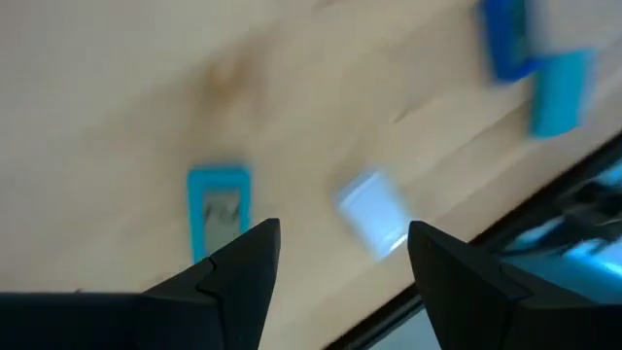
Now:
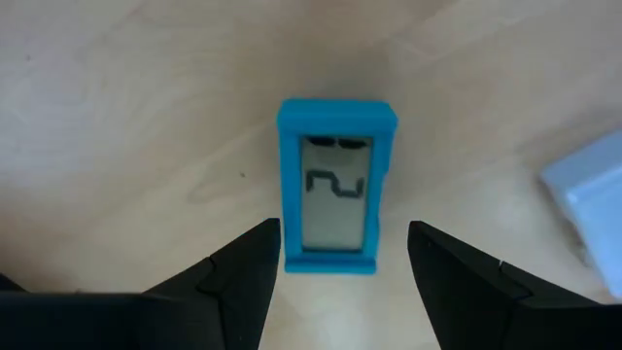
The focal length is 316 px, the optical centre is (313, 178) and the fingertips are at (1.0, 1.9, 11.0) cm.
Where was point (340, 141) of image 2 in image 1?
[223, 188]
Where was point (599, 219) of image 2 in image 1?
[361, 212]
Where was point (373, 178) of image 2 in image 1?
[242, 206]
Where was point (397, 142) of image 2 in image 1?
[256, 183]
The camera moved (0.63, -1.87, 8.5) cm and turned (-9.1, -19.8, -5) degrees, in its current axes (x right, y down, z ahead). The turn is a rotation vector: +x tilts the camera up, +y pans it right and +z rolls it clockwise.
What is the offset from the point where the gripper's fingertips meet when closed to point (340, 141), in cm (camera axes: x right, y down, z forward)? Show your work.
In image 1: (223, 188)
Lens distortion: small
Corrected for the turn = (223, 188) rotated by (9.1, 19.8, 5) degrees = (336, 135)
Shift in y = 135 − 141 = -6 px, too small to triangulate
Depth by eye ≈ 9.6 cm
Right of the camera = (x − centre x) × depth ÷ focal length = (340 − 313) × 9.6 ÷ 316 = 0.8 cm
Down from the camera = (y − centre y) × depth ÷ focal length = (141 − 178) × 9.6 ÷ 316 = -1.1 cm
Offset = (right, down, depth) − fingertips = (0.8, -1.1, 9.6) − (1.0, 1.9, 11.0) = (-0.2, -3.0, -1.4) cm
Between the fingers? no
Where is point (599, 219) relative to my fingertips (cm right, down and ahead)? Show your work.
In image 1: (361, 212)
Lens distortion: small
Corrected for the turn = (361, 212) rotated by (9.1, 19.8, 5) degrees = (482, 172)
Shift in x = 482 − 599 = -117 px
Pixels from centre = 482 − 313 = 169 px
Depth = (focal length × move right − pixels from centre × move ahead) ÷ shift = (316 × 0.63 − 169 × 8.5) ÷ (-117) = (199.08 − 1436.5) ÷ (-117) = -1237.42 ÷ (-117) = 10.6 cm
Right of the camera = (x − centre x) × depth ÷ focal length = (599 − 313) × 10.6 ÷ 316 = 9.6 cm
Down from the camera = (y − centre y) × depth ÷ focal length = (219 − 178) × 10.6 ÷ 316 = 1.4 cm
Offset = (right, down, depth) − fingertips = (9.6, 1.4, 10.6) − (1.0, 1.9, 11.0) = (8.6, -0.5, -0.4) cm
Between the fingers? no
